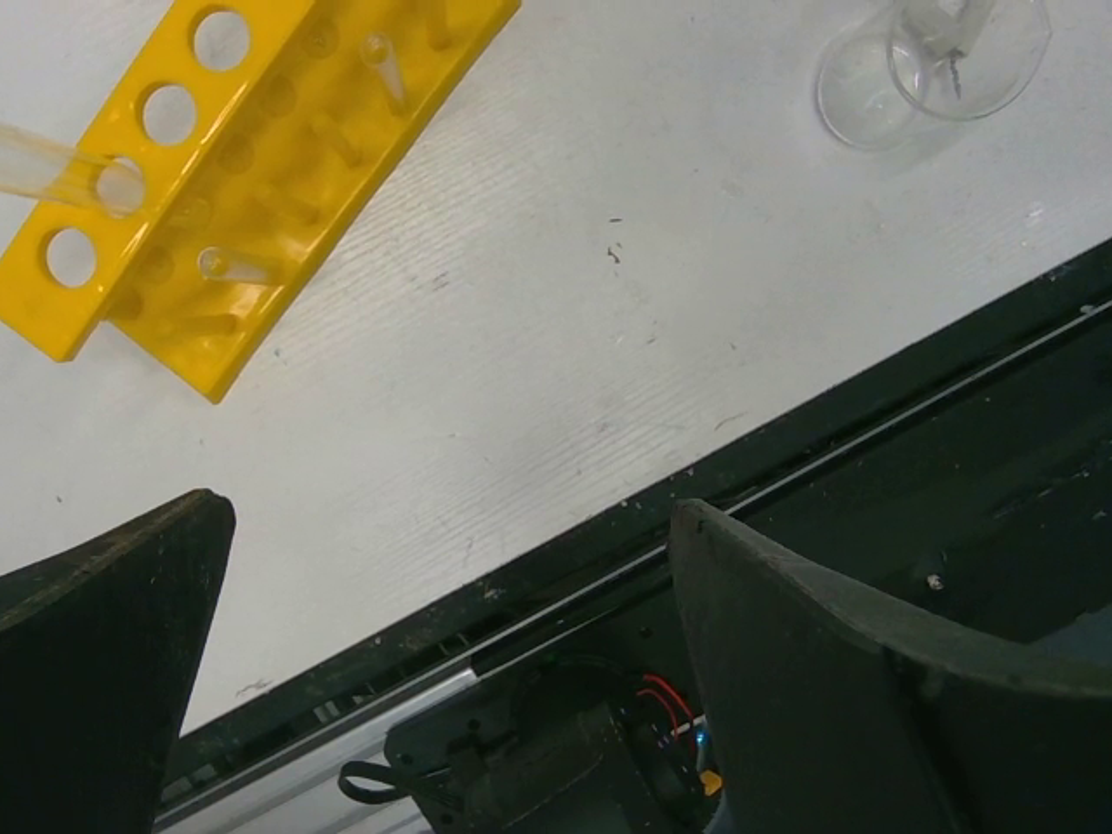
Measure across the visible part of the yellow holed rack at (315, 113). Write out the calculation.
Actual span ~ 11.3 cm
Opposite edges: (132, 64), (347, 226)
Span in pixels = sqrt((347 - 132)**2 + (226 - 64)**2) = 269 px
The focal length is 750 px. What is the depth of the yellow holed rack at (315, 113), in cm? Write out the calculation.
Distance = focal length * actual span / span in pixels = 750 * 11.3 / 269 = 31.5 cm
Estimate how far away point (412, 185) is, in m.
0.353
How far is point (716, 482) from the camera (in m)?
0.378
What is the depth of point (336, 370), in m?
0.368
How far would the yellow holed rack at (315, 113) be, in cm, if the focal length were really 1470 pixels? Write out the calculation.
Distance = focal length * actual span / span in pixels = 1470 * 11.3 / 269 = 61.8 cm
